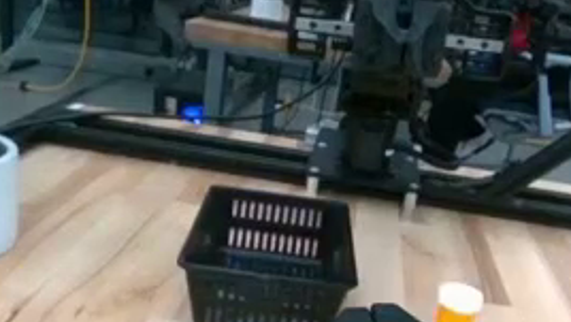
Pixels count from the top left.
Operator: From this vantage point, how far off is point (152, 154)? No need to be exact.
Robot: 778 millimetres
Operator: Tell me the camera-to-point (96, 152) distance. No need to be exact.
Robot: 757 millimetres
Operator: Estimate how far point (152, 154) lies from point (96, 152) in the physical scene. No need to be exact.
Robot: 60 millimetres
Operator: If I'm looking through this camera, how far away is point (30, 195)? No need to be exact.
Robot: 615 millimetres
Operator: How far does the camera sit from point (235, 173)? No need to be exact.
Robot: 773 millimetres
